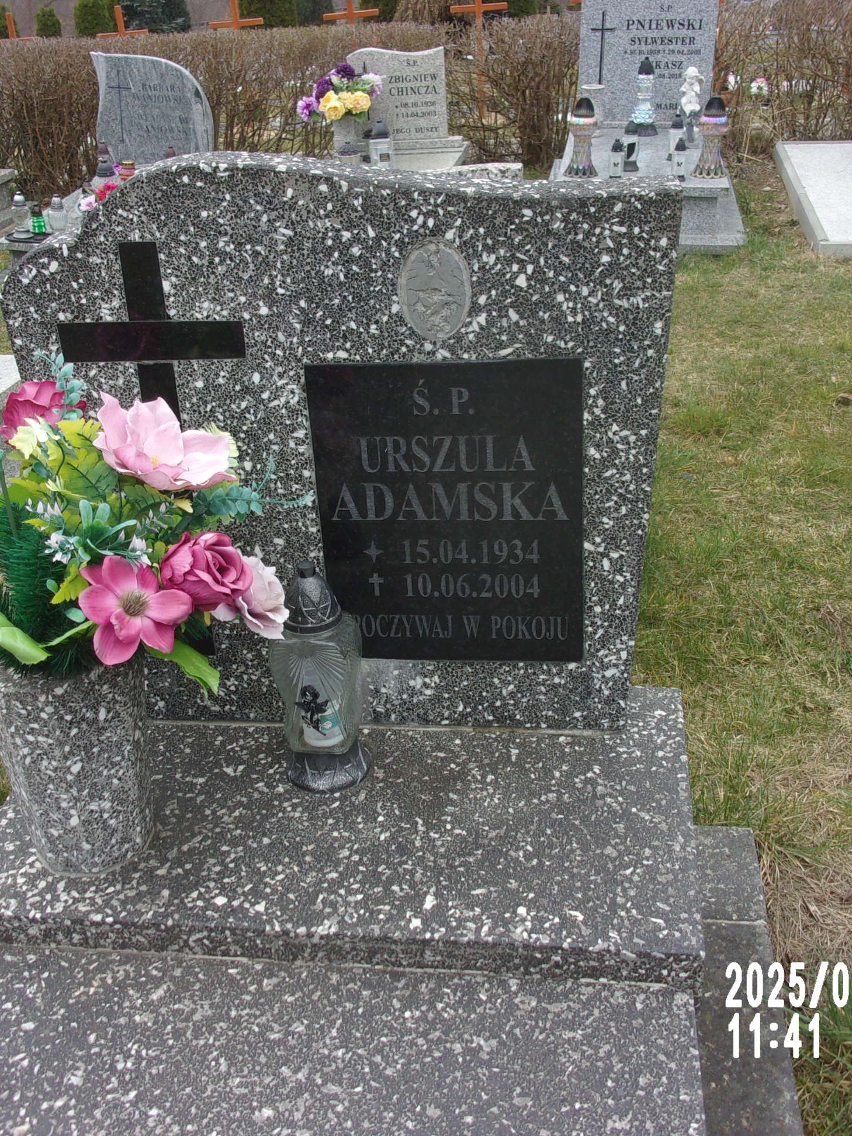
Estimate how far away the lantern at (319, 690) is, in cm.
167.2
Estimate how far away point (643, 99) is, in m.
6.114
